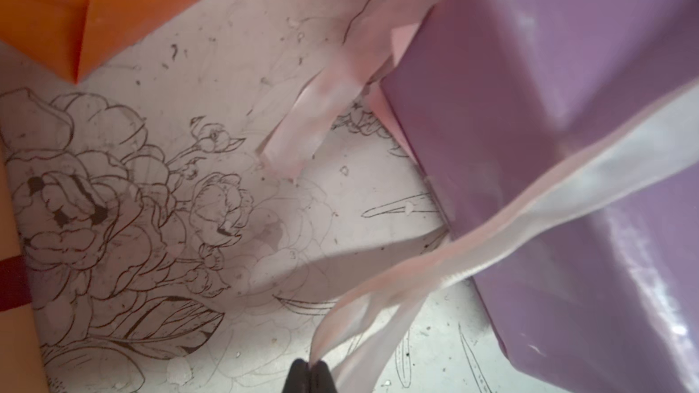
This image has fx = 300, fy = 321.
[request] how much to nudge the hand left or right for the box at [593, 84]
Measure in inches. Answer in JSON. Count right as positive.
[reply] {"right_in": 2.8}
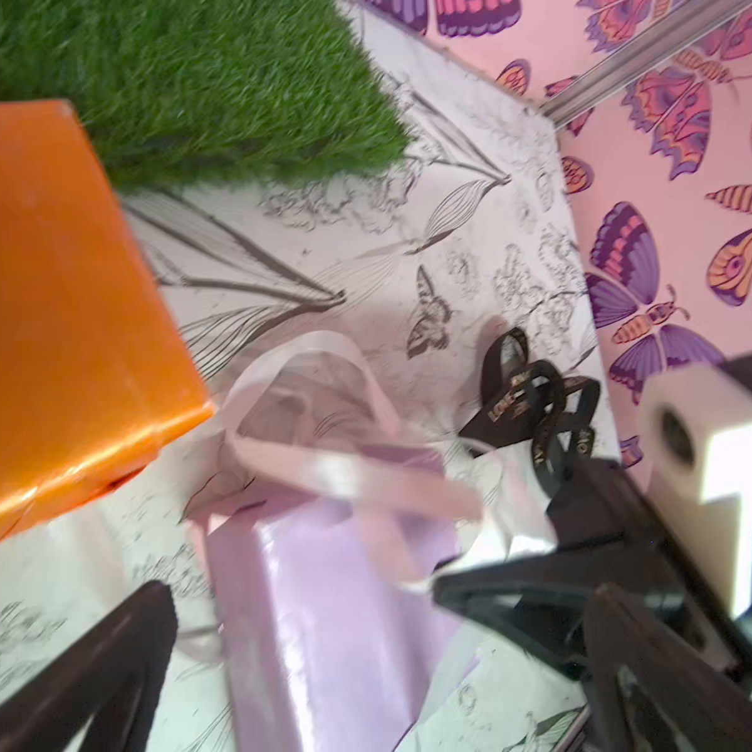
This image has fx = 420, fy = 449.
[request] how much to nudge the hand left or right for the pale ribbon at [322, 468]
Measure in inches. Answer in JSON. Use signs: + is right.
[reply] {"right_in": -1.2}
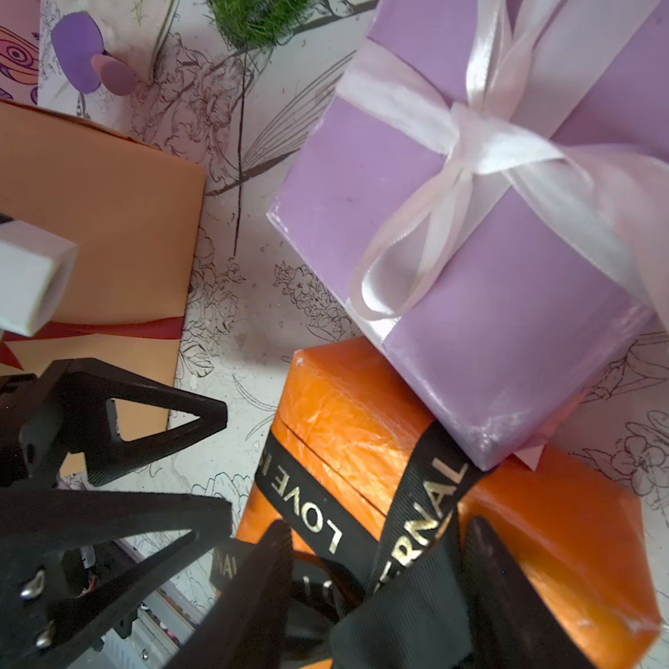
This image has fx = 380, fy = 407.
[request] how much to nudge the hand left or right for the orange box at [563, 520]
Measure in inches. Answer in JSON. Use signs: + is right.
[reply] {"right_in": 2.2}
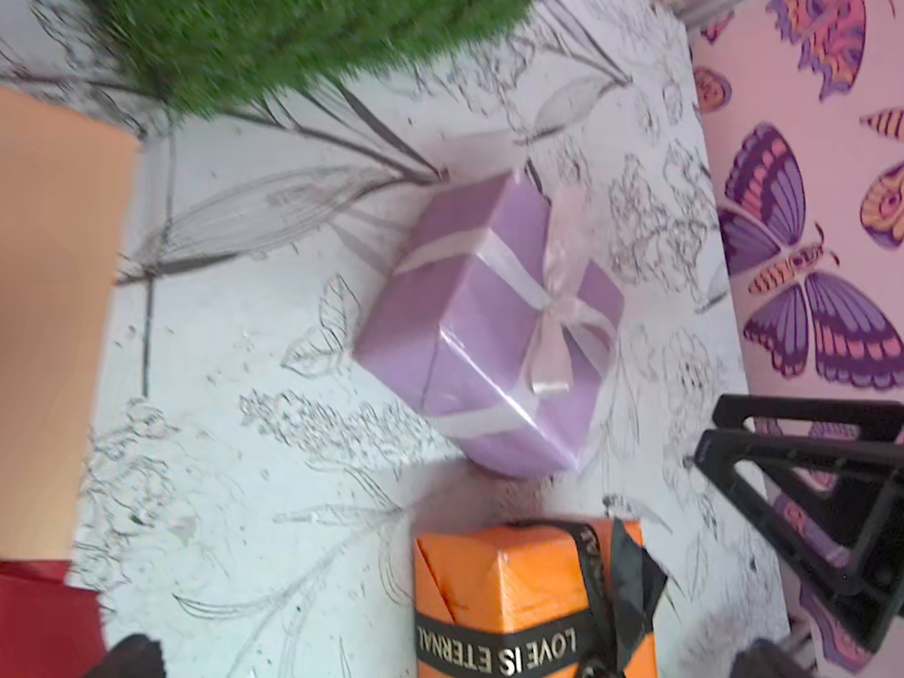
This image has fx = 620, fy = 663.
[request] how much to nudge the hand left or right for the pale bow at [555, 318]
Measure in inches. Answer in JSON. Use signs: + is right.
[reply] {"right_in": 2.4}
